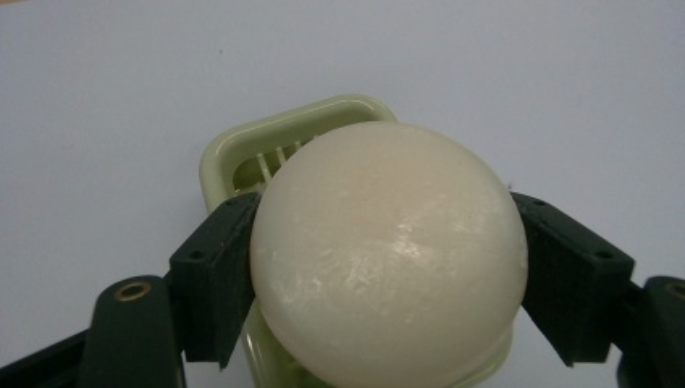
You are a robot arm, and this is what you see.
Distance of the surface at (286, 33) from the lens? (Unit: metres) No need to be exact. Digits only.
0.22
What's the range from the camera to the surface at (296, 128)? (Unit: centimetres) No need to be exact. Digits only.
15
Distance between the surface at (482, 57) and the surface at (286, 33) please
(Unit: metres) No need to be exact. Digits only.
0.12
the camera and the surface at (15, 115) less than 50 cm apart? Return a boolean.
true
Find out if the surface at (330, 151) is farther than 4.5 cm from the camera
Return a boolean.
true
